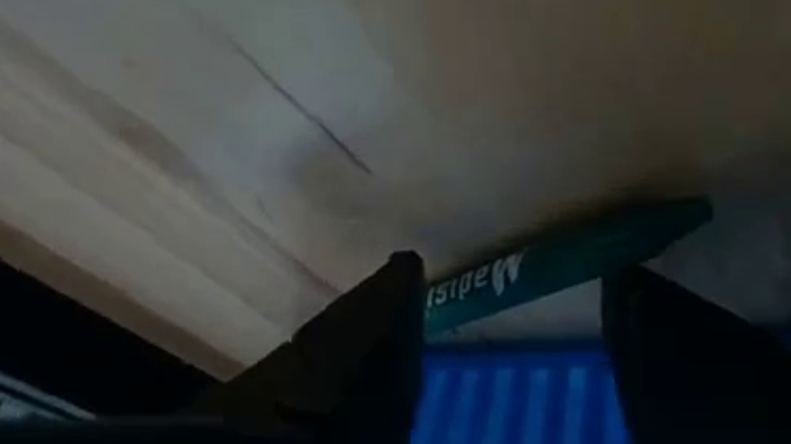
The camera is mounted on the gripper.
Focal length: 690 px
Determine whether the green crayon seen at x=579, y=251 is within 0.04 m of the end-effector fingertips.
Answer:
yes
